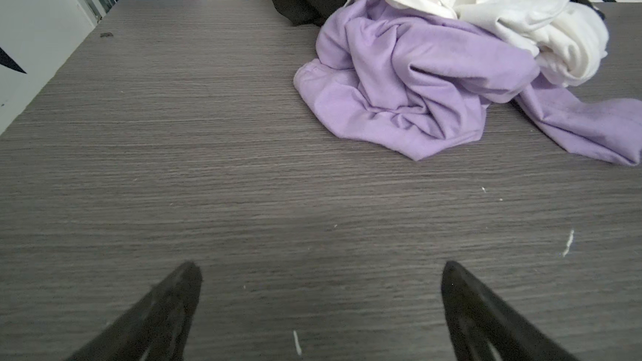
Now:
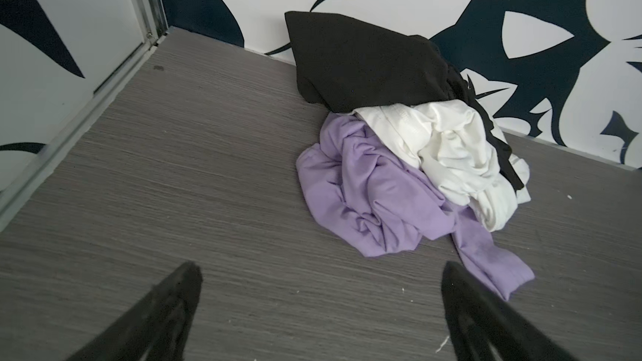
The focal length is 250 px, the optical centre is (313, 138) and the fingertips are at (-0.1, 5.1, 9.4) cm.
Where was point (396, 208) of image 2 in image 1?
[443, 63]
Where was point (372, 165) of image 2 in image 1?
[391, 38]
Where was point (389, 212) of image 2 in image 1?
[435, 78]
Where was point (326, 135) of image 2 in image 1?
[323, 40]
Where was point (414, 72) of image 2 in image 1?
out of view
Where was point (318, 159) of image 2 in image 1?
[321, 72]
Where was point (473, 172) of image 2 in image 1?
out of view
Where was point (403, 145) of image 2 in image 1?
out of view
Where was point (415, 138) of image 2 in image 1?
out of view
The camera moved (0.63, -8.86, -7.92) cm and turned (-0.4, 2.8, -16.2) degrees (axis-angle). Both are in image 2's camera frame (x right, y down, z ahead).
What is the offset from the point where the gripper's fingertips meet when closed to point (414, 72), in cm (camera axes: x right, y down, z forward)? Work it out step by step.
Match in image 1: out of view, so can't triangulate
Depth ~ 29.5 cm
Right of the camera ~ 11.9 cm
Down from the camera ~ -7.3 cm
From the fingertips = (right, down, depth) - fingertips = (11.9, -7.3, 29.5) - (-0.1, 5.1, 9.4) = (12.0, -12.4, 20.1) cm
Between the fingers? no
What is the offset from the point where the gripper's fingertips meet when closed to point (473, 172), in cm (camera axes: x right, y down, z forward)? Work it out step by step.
Match in image 1: out of view, so can't triangulate
Depth ~ 28.1 cm
Right of the camera ~ 18.1 cm
Down from the camera ~ 3.6 cm
From the fingertips = (right, down, depth) - fingertips = (18.1, 3.6, 28.1) - (-0.1, 5.1, 9.4) = (18.2, -1.5, 18.7) cm
Between the fingers? no
